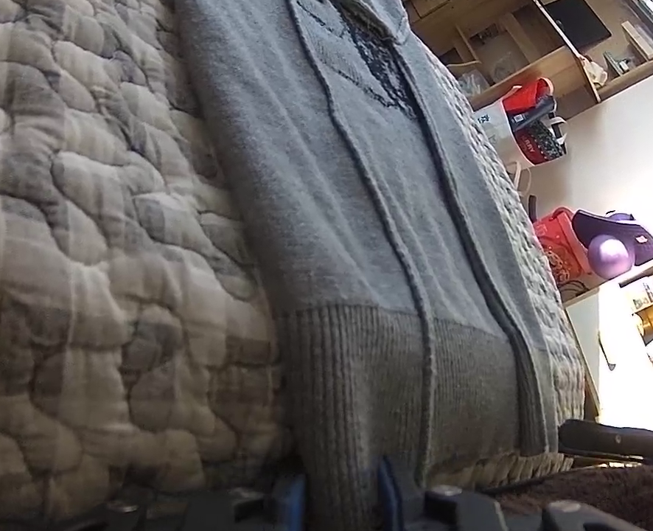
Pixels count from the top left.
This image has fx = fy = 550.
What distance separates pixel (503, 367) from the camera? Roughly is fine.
27 cm

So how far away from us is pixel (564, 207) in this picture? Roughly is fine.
182 cm

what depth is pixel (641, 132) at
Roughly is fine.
187 cm

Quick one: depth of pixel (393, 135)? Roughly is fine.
31 cm

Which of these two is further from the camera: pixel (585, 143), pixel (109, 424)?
Pixel (585, 143)

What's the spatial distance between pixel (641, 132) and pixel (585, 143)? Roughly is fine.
24 cm

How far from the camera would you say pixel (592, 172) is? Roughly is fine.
195 cm

